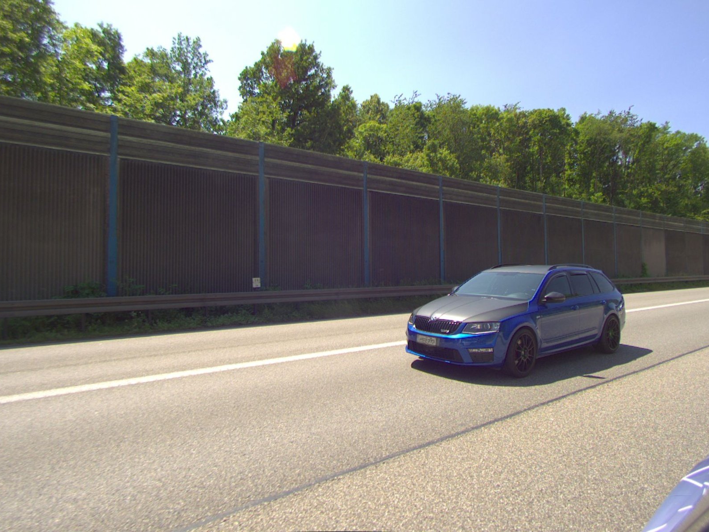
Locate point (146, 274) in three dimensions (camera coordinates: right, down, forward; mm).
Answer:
(-5312, 206, 11114)

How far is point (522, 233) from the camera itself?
21.4 meters

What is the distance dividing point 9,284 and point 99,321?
81.8 inches

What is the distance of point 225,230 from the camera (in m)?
12.4

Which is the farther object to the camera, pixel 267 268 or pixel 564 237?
pixel 564 237

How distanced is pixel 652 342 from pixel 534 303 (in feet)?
13.1

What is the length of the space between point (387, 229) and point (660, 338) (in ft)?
29.8

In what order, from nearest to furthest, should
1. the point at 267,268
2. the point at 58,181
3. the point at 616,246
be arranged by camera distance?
the point at 58,181 < the point at 267,268 < the point at 616,246

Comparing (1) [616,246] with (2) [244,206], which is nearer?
(2) [244,206]

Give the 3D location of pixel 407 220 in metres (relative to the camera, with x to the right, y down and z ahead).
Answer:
(2.00, -1.68, 16.74)

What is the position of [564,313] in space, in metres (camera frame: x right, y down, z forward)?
(3.05, 0.67, 6.49)

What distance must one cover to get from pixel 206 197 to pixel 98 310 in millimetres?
4173

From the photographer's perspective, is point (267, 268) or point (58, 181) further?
point (267, 268)

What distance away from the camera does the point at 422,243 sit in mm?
17195

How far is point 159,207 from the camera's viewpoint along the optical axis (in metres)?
11.3

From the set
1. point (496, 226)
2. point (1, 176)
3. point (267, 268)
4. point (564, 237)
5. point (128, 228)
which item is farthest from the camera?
point (564, 237)

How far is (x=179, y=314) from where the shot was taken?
35.8ft

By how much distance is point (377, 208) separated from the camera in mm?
15874

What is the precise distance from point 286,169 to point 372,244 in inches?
160

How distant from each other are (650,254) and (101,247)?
32821 millimetres

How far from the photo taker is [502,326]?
5915 mm

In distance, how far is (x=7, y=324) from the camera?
28.2 ft

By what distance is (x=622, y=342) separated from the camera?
8311 mm
